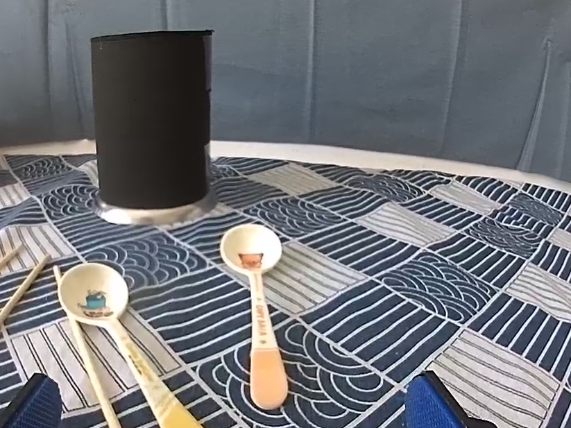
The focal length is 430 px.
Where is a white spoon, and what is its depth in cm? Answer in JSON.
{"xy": [91, 292], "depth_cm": 25.4}
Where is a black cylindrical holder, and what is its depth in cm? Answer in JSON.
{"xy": [150, 75], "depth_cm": 31.0}
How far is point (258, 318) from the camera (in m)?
0.226
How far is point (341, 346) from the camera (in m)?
0.223
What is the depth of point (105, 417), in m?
0.177
